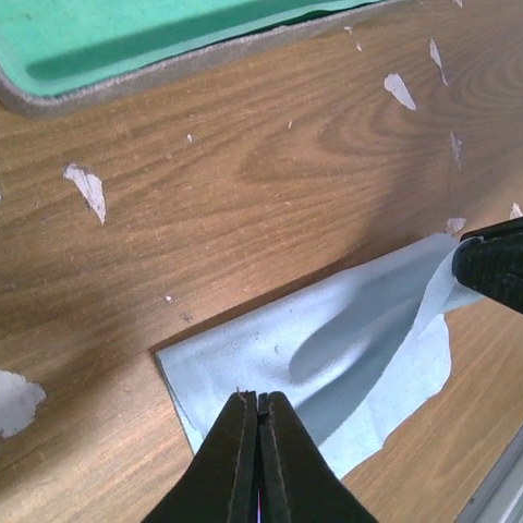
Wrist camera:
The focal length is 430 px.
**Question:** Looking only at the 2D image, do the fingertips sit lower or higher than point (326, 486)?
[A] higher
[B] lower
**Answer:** [A] higher

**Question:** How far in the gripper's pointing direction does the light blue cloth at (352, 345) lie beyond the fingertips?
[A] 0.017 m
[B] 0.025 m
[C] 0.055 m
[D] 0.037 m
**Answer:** [C] 0.055 m

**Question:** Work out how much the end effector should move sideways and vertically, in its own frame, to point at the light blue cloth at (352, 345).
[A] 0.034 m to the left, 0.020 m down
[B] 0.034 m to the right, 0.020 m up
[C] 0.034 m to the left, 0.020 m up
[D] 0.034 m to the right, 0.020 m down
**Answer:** [D] 0.034 m to the right, 0.020 m down

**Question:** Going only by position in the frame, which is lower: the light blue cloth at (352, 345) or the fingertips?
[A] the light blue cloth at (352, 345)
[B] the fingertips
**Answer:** [B] the fingertips

